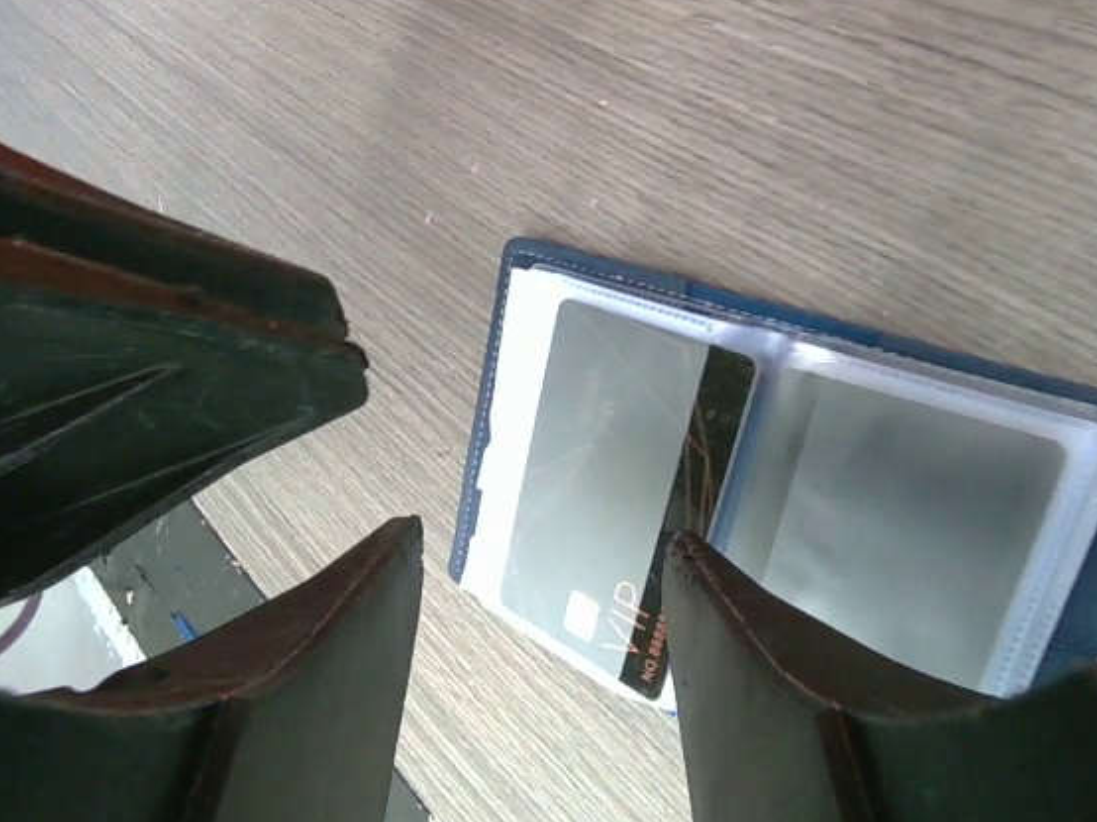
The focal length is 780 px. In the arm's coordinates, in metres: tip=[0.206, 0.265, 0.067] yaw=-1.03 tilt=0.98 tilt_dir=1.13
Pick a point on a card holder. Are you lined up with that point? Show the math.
Card holder: pixel (967, 512)
Spot straight below the gripper: (655, 510)
Offset right in the picture ≈ 0.065 m
Offset up in the picture ≈ 0.007 m
Picture right, in the arm's axes = (cos(yaw), sin(yaw)) = (cos(-1.03), sin(-1.03)) = (0.515, -0.857)
Picture up, in the arm's axes = (-sin(yaw), cos(yaw)) = (0.857, 0.515)
Move = offset right × picture right + offset up × picture up = 0.065 × (0.515, -0.857) + 0.007 × (0.857, 0.515) = (0.039, -0.052) m
New position = tip + move = (0.206, 0.265) + (0.039, -0.052) = (0.245, 0.213) m
Length of the move = √(0.039² + (-0.052)²) = 0.065 m
Lined up (within 0.02 m)? 0.065 ≥ 0.02, so no
